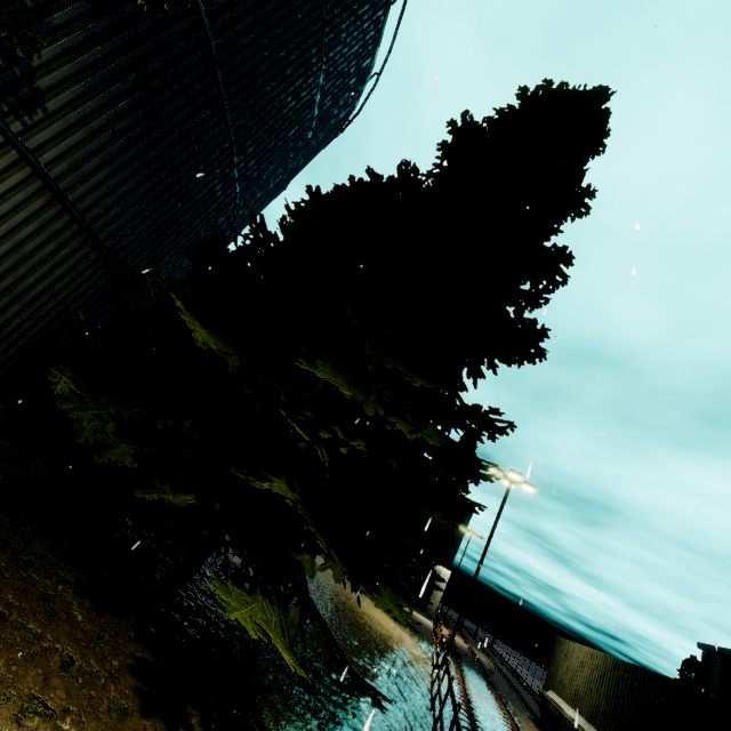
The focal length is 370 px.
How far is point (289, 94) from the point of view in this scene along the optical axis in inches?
298

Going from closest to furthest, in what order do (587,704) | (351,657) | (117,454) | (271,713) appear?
1. (117,454)
2. (271,713)
3. (351,657)
4. (587,704)

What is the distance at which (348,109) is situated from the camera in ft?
37.2

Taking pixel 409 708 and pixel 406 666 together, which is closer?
pixel 409 708

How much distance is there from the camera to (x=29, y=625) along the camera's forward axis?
3.25 meters

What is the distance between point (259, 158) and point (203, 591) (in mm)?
8574

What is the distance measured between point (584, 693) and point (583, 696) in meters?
0.18

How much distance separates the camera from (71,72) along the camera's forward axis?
4129 mm

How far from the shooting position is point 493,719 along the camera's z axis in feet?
46.1

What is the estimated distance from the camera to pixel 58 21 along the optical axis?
3854mm

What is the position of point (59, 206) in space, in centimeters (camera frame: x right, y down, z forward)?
(-392, -205, 469)

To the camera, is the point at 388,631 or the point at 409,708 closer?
the point at 409,708

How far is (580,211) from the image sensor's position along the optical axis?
9.73m

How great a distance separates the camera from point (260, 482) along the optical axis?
14.1ft

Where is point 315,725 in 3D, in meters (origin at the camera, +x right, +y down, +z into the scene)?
(-0.68, 4.92, 4.99)

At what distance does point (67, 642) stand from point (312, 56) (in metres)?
10.0

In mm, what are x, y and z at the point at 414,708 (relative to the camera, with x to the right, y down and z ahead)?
(1249, 8833, 9406)

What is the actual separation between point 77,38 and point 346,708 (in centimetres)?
990

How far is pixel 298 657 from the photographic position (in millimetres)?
6512

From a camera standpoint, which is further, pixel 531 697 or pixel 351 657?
pixel 531 697

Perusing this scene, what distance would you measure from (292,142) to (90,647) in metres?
9.88

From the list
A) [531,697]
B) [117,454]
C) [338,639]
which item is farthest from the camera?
[531,697]

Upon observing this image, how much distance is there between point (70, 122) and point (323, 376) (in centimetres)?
425
